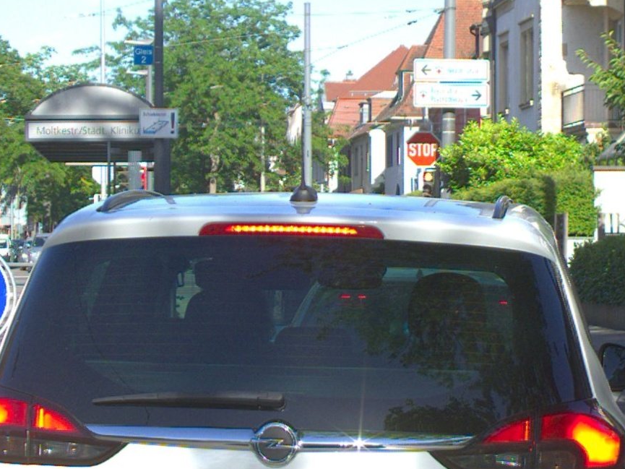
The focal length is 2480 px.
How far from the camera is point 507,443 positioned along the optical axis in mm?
5827

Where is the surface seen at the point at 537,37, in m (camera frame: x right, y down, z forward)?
(6.48, -5.65, 71.73)

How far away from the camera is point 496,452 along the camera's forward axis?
5.80 meters

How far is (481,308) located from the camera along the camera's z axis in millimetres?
5921

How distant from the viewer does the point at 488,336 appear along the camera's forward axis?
594cm

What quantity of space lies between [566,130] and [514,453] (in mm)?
54277

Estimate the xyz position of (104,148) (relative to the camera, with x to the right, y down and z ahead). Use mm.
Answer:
(-2986, -1226, 35446)

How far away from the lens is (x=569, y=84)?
67.0 meters

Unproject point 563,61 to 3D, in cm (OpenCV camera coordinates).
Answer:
(679, -465, 6723)

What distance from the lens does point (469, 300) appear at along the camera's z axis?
234 inches

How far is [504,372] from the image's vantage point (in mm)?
5993

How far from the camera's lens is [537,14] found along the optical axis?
71.4m

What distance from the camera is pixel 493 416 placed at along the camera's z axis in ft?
18.8
